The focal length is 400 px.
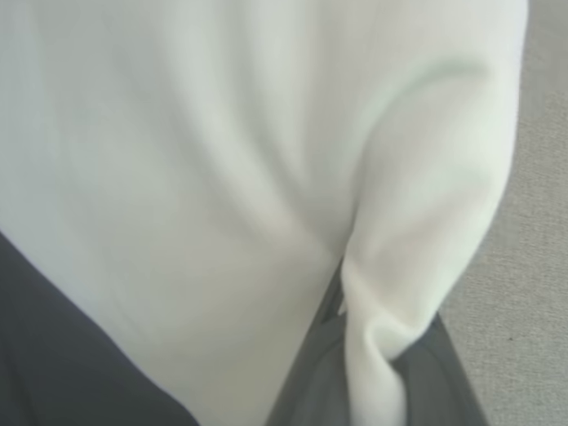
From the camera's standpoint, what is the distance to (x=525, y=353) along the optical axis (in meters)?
0.19

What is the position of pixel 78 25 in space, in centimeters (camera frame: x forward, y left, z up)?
(14.9, 6.8, 6.3)

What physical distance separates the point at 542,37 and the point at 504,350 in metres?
0.21

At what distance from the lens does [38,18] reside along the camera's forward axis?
15.5cm

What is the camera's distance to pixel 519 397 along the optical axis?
0.594ft

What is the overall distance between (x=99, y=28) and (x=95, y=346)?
0.11 meters

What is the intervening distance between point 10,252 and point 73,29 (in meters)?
0.08

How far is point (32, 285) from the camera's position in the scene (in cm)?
15.1

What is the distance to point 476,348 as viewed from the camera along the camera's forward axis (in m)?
0.18

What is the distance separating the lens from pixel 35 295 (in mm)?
150

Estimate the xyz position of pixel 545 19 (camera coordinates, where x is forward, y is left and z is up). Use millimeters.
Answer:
(260, -186, 141)

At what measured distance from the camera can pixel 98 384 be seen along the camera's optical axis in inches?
5.76

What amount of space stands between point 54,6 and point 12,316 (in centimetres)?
10.8

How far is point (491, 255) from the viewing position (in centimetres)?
19.5
